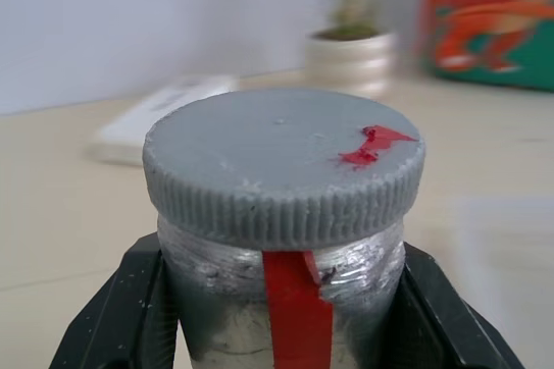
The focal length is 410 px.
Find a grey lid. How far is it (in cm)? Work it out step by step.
Position in the image: (245, 168)
Edge pixels: (145, 169), (421, 169)
Span in the image = 421 - 145 = 276 px
Physical span ≈ 4.2 cm
Depth = focal length * physical span / span in the image = 410 * 4.2 / 276 = 6.2 cm
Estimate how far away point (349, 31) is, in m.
0.483
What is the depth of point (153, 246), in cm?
7.8
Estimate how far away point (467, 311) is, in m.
0.063
